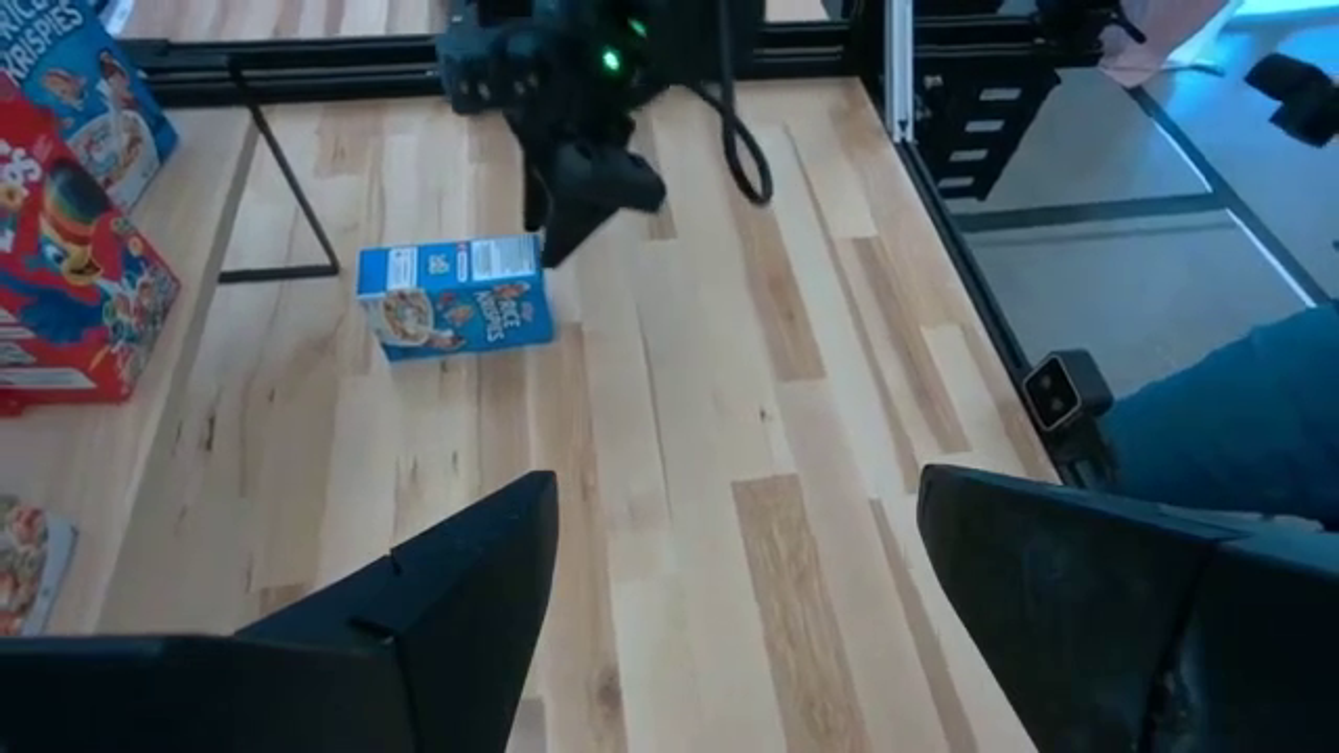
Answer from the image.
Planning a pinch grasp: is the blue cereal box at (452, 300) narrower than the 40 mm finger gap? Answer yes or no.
no
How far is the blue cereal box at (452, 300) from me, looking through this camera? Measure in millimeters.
Close to 456 mm.
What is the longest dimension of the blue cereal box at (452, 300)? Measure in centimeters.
Estimated 11.9 cm.
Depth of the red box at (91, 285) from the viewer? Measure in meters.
Around 0.280 m.
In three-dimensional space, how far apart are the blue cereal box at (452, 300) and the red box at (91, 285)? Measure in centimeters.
Looks like 20.0 cm.
